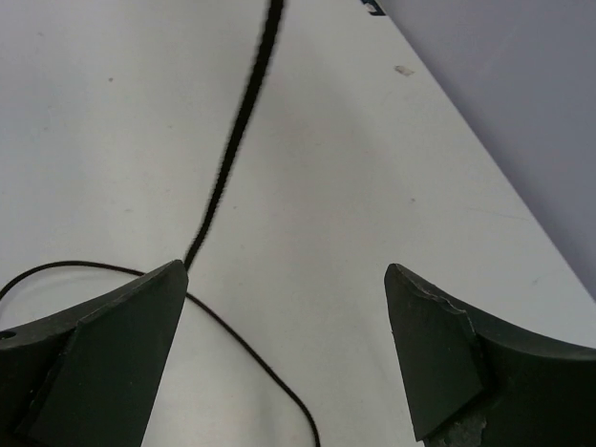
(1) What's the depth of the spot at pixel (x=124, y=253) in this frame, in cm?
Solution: 35.6 centimetres
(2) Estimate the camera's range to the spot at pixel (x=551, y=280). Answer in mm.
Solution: 443 millimetres
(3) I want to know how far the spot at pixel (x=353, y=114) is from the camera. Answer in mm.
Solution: 527 millimetres
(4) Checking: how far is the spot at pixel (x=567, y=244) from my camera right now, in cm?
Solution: 46.4 centimetres
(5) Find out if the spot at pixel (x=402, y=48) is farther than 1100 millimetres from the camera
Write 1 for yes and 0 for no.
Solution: 0
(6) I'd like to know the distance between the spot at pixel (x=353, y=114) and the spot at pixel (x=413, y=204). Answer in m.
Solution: 0.160 metres
